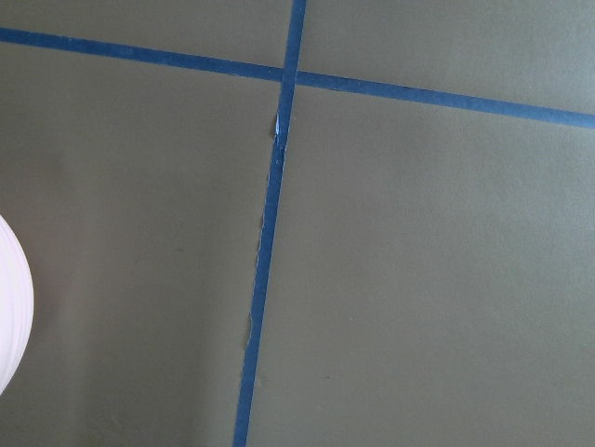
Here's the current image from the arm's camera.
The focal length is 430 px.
The scene depth at the point at x=456, y=179 is 328mm.
The point at x=127, y=290 has a depth from the camera of 319mm.
Seen from the camera, the point at x=353, y=331 lies at a depth of 327mm.
Measured point to point, the point at x=386, y=190 and the point at x=557, y=72 are 161mm apart.
In this image, the depth of the point at x=557, y=72 is roughly 330mm.
distance from the point at x=127, y=290 to the point at x=522, y=47 is roughly 350mm
